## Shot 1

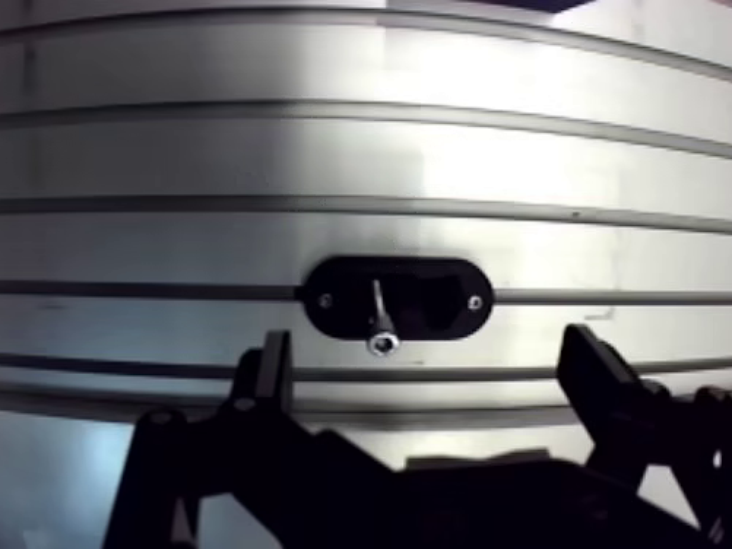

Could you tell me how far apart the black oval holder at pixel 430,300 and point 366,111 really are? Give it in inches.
4

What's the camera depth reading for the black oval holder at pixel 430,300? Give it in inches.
12

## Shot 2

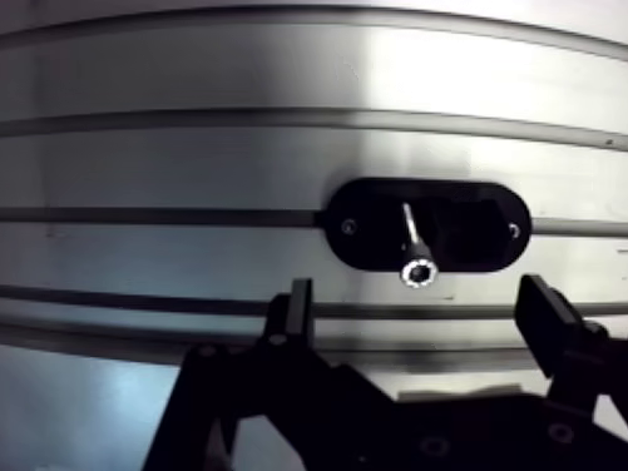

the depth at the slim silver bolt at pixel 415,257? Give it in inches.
7

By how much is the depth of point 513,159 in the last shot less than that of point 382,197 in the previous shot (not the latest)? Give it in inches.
3

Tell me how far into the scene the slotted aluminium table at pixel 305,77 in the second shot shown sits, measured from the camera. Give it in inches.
9

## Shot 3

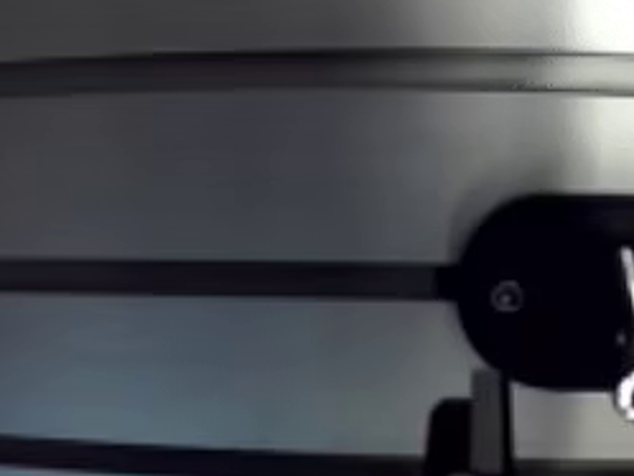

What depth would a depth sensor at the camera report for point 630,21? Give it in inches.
8

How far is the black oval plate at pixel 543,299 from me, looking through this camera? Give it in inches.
8

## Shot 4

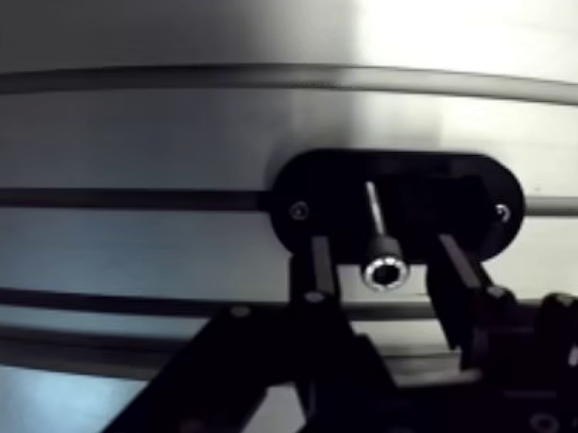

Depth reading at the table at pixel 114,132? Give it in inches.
8

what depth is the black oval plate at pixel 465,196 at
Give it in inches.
8

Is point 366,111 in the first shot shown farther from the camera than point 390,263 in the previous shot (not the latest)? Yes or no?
Yes

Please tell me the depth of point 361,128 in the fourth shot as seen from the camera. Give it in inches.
8

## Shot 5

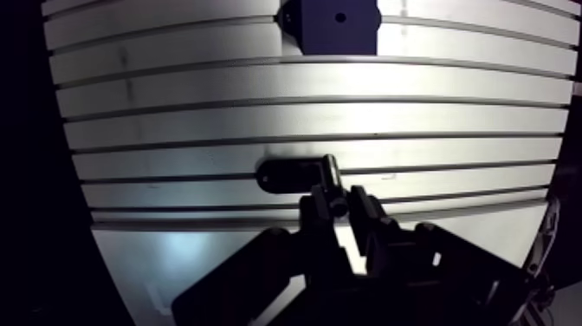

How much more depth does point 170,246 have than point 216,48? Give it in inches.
4

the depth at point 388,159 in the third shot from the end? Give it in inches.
9

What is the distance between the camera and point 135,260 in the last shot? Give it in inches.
20

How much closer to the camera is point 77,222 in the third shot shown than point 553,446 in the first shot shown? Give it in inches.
4

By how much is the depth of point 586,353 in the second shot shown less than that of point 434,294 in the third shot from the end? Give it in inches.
5

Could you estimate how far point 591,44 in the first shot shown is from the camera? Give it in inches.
11

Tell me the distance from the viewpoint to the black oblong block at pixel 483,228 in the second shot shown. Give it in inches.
9

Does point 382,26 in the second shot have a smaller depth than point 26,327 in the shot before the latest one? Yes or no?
Yes

